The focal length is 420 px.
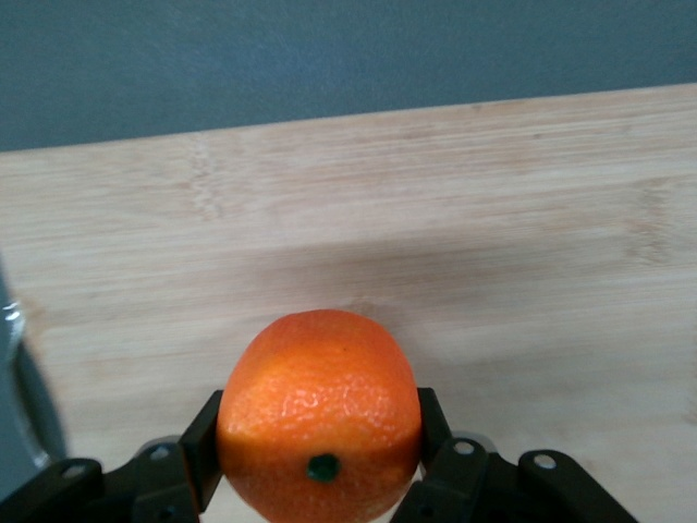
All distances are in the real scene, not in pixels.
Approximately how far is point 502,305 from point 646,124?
0.299 ft

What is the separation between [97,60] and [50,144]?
4.1 centimetres

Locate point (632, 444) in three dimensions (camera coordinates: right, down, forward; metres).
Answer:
(0.135, 0.086, 0.202)

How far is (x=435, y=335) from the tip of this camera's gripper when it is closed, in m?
0.061

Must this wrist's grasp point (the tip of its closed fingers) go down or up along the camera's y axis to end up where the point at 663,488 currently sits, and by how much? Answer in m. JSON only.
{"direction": "down", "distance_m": 0.048}

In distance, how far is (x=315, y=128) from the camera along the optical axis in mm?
165

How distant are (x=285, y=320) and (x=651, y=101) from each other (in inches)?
6.47

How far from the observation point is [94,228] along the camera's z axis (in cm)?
17.4

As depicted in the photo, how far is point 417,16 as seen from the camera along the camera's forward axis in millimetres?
167

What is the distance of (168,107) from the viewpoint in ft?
0.570

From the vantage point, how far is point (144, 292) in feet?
0.592

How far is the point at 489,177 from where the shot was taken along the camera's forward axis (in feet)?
0.557

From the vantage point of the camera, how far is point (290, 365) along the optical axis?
0.407 ft

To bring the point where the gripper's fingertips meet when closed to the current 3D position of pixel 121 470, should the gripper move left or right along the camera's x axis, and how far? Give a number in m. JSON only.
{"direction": "left", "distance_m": 0.052}

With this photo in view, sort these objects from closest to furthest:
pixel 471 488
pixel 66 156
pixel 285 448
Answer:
pixel 471 488
pixel 285 448
pixel 66 156

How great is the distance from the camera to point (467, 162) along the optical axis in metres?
0.169

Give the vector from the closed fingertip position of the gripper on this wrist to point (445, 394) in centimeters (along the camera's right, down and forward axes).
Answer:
(5.4, -0.3, 3.0)

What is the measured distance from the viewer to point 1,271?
182mm

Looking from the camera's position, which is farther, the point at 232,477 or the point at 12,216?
the point at 12,216

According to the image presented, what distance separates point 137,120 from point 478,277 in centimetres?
15.8

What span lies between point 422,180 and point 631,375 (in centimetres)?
13.3

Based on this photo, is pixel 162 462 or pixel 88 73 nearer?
pixel 162 462

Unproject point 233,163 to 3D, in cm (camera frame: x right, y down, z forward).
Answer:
(-4.7, -4.1, 16.8)

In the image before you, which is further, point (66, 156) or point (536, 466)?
point (66, 156)

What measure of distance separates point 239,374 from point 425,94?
0.130 m

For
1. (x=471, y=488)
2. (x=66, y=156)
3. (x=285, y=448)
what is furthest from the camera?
(x=66, y=156)

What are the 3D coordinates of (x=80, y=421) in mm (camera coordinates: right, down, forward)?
(-128, 73, 196)
